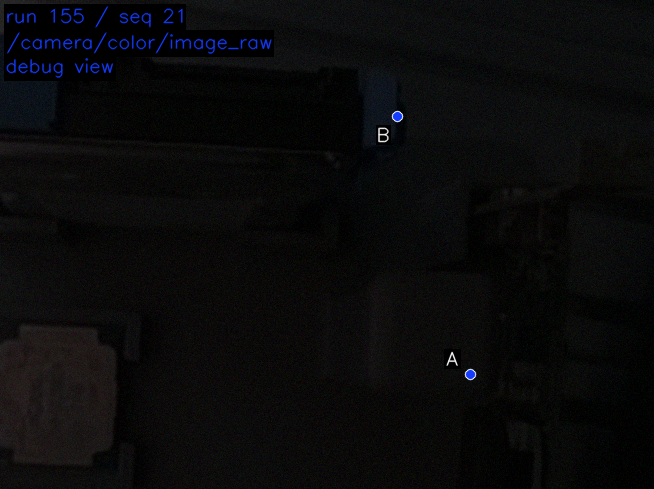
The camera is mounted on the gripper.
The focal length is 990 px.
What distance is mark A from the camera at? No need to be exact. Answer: ~23 cm
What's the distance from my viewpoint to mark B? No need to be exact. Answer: ~22 cm
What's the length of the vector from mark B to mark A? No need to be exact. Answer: ~6 cm
